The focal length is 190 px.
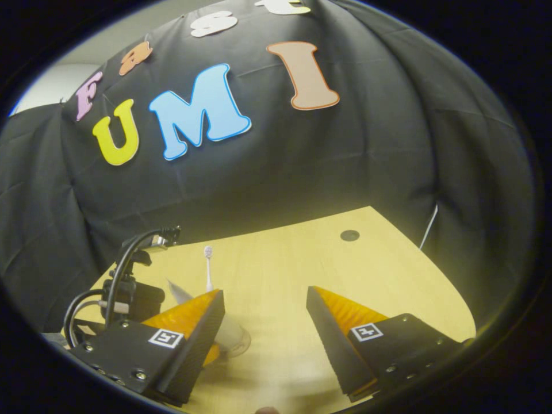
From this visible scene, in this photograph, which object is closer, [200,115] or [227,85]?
[227,85]

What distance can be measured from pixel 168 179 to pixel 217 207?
0.715ft

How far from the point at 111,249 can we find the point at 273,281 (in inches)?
40.18

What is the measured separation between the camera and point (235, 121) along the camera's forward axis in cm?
47.2

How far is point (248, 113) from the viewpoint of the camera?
0.459m

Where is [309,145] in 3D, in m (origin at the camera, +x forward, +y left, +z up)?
(0.491, -0.097, 0.195)

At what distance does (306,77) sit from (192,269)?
0.706 m

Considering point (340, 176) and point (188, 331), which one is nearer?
point (188, 331)

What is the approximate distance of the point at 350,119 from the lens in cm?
44.6

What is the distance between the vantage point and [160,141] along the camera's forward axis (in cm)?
52.4

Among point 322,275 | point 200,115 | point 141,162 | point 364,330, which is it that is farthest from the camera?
point 141,162

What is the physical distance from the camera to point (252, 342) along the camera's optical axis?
0.210 metres

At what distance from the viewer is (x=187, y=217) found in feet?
2.052

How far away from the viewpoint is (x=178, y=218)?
24.79 inches

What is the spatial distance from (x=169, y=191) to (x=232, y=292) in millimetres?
475

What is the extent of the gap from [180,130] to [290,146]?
363mm

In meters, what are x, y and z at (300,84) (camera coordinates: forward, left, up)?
(0.408, -0.078, 0.388)

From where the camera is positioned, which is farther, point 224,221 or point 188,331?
point 224,221

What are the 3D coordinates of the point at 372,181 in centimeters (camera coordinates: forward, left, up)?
(51.3, -30.1, 9.1)

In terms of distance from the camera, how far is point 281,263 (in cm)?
40.7

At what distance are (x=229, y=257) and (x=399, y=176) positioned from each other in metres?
0.576

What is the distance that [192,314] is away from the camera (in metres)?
0.092

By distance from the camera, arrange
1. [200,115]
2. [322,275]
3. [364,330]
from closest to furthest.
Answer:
[364,330]
[322,275]
[200,115]
